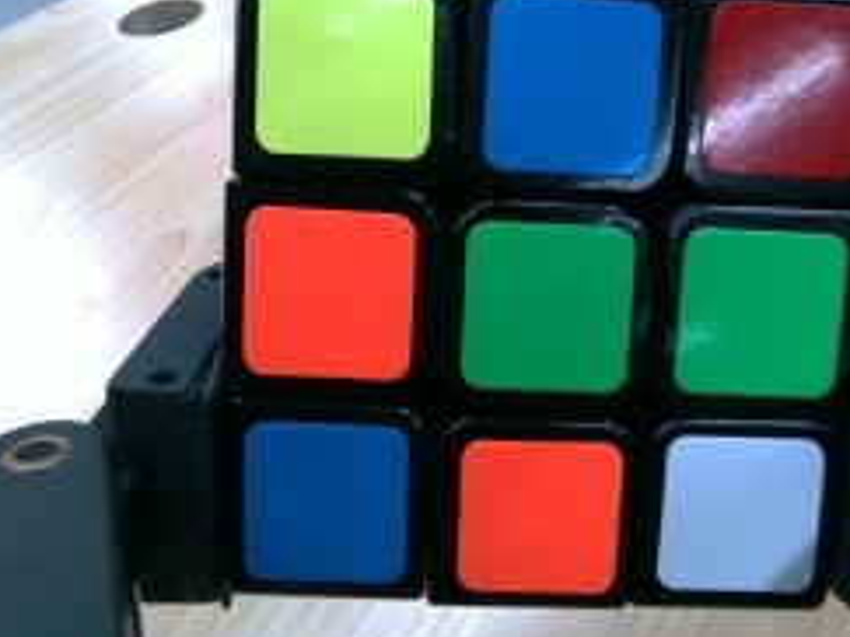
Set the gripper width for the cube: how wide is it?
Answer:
17 millimetres
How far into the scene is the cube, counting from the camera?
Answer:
76 millimetres
